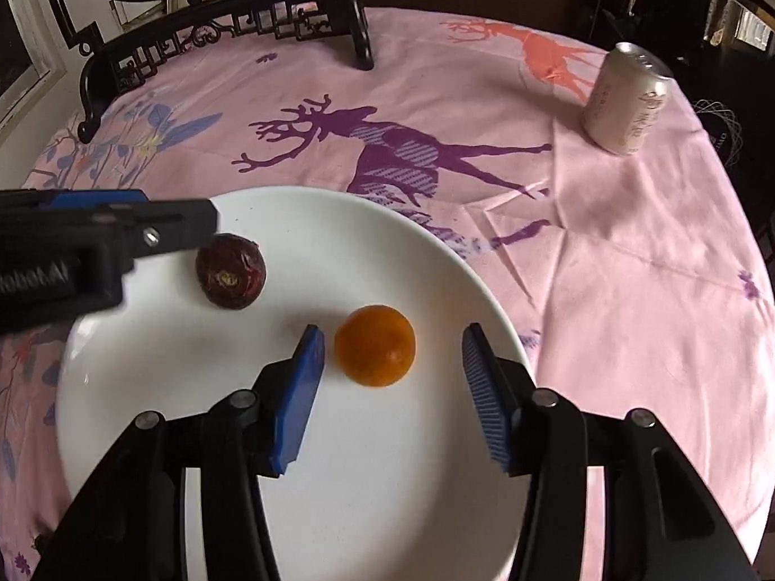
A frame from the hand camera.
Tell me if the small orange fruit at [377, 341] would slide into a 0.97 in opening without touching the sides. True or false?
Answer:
False
